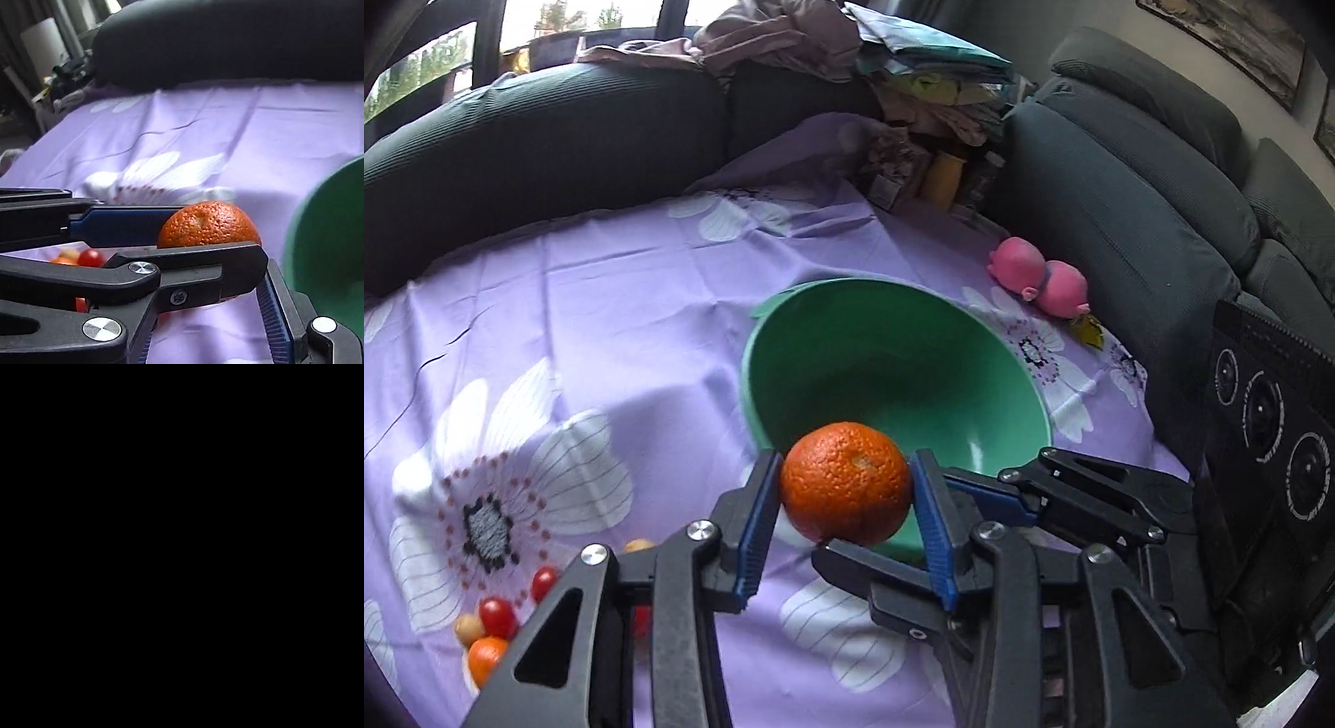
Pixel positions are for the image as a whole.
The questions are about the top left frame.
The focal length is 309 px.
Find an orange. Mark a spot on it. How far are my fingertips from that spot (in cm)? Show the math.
Where the fingertips would meet: pixel (210, 273), depth ≈ 12.9 cm
Orange: pixel (210, 227), depth ≈ 10.6 cm
Ahead = object depth − fingertip depth = 10.6 − 12.9 = -2.3 cm
Right of the fingertips ≈ 0.0 cm
Down from the fingertips ≈ -2.3 cm
Straight-line distance = √(ahead² + right² + down²) = √((-2.3)² + 0.0² + (-2.3)²) = 3.3 cm
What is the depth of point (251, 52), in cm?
56.1
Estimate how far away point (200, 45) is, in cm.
59.8
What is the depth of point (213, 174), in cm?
32.5
